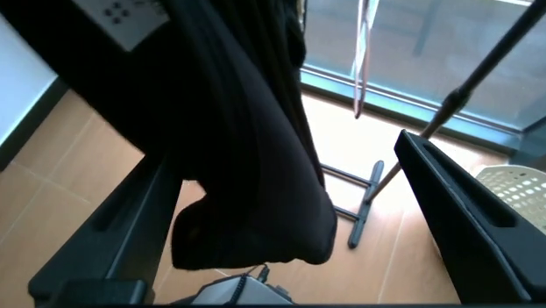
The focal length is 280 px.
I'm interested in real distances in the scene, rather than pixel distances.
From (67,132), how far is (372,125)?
5.130 feet

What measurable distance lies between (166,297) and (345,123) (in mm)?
1092

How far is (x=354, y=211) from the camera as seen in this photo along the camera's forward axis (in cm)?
118.8

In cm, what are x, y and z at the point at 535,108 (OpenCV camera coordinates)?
(99.8, -17.4, 107.1)

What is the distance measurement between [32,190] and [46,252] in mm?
329

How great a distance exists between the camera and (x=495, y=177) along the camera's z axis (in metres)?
0.969

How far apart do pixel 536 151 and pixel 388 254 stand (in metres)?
0.679

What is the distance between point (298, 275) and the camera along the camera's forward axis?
1129mm

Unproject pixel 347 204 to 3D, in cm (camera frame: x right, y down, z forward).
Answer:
(31.6, 21.2, 120.1)

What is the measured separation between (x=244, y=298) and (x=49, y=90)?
147.8 cm

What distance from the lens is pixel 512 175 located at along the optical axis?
0.946 m

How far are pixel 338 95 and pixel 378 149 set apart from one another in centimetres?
32.4

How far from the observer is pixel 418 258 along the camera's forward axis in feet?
3.638

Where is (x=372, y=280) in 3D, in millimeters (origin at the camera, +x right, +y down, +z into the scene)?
(390, 492, 1098)

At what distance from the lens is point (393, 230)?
1.157 meters

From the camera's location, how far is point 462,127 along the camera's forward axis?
4.126 feet

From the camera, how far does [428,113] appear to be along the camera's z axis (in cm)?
129.9

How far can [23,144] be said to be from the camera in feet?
4.784
